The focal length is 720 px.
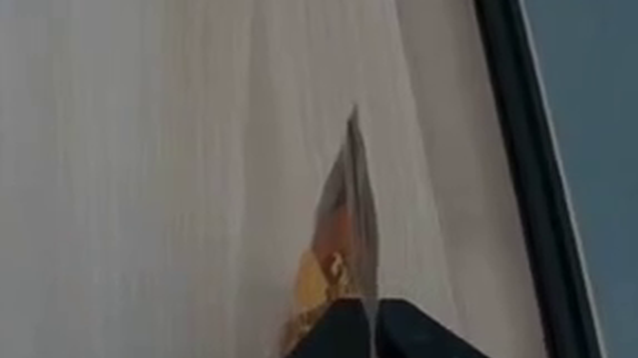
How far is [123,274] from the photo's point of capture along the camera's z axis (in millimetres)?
219

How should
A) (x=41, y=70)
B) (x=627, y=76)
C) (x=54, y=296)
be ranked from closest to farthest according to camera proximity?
(x=54, y=296) → (x=41, y=70) → (x=627, y=76)

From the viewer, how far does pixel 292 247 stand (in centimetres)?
22.8

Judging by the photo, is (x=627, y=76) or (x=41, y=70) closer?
(x=41, y=70)

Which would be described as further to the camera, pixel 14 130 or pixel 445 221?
pixel 445 221

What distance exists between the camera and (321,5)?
0.259m

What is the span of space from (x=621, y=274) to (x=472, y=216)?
93.7cm

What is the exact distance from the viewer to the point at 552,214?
1.307ft

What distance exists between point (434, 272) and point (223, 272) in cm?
6.7

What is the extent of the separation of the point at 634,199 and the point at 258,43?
3.846 feet

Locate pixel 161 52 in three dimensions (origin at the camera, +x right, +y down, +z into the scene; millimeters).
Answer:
(-54, -43, 246)

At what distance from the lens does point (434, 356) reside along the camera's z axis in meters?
0.083

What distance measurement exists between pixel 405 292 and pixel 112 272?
91 mm

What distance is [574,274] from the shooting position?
0.382 meters

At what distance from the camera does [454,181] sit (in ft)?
1.328

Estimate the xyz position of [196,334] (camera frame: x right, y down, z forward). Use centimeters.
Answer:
(-3.7, 4.7, 21.6)

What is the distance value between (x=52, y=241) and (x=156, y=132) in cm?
4.8

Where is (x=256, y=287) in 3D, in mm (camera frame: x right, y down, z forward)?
(-19, 34, 222)

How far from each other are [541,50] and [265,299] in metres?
1.240

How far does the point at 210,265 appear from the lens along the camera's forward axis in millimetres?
223

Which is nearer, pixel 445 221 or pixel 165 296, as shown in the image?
pixel 165 296

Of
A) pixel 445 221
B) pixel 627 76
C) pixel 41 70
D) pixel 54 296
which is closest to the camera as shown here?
pixel 54 296

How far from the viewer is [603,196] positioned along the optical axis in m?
1.266
